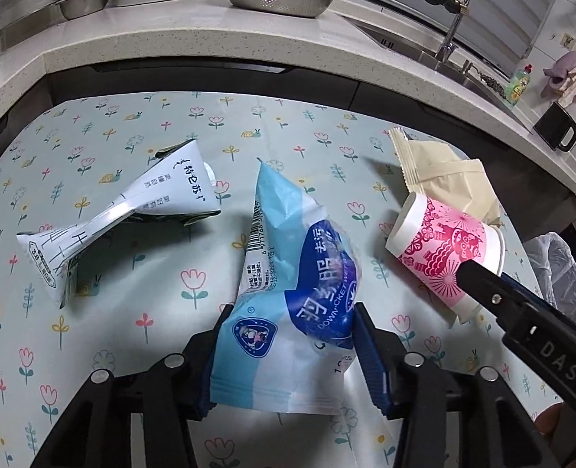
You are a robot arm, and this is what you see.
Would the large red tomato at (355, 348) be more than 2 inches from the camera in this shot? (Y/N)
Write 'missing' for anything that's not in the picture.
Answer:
missing
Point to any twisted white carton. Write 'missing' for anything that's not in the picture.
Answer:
(118, 213)
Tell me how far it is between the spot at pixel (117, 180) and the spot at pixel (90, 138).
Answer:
3.4 inches or so.
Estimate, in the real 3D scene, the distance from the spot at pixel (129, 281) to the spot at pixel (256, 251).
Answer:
Roughly 3.3 inches.
